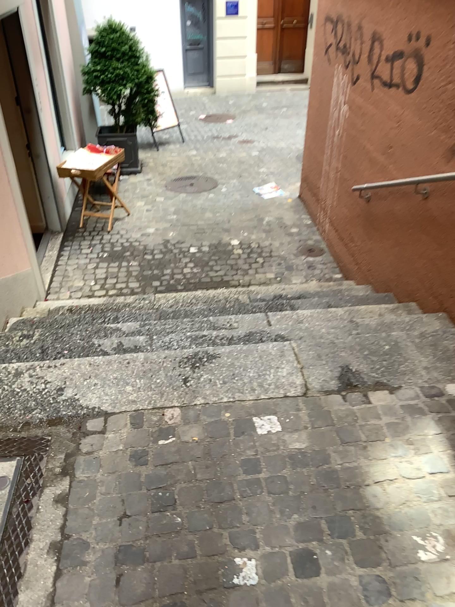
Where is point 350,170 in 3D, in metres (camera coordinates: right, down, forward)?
(1.09, -1.11, 4.43)

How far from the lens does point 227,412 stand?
216 cm

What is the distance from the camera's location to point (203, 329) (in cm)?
299

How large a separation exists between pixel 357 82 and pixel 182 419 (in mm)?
3246

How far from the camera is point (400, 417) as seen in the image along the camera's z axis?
6.91ft

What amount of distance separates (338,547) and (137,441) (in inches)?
33.6

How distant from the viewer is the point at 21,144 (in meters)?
4.24

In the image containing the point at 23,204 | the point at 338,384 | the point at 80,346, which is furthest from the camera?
the point at 23,204

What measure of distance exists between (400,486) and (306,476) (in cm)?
34

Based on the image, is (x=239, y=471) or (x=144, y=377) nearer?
(x=239, y=471)

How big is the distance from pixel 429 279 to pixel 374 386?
1212 millimetres

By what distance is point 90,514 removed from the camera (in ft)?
5.70

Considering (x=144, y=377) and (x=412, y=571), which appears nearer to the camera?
(x=412, y=571)

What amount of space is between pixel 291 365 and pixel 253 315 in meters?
0.94

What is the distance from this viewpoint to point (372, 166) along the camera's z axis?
3961mm

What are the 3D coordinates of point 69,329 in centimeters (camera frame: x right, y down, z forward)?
(-102, 21, 327)

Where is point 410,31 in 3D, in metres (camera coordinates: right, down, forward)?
(1.18, -1.71, 3.23)

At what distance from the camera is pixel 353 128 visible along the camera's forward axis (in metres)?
4.29

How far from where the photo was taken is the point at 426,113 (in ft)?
10.1

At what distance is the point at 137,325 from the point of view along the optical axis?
3309 mm

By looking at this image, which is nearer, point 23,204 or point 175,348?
point 175,348

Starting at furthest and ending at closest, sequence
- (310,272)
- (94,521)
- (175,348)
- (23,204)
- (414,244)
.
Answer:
(310,272), (23,204), (414,244), (175,348), (94,521)

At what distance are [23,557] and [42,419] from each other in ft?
1.99
